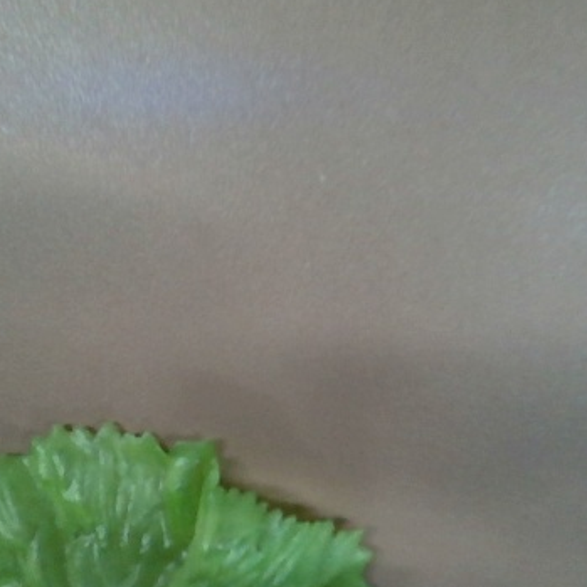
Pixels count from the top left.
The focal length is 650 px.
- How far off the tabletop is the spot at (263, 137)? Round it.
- 0 centimetres
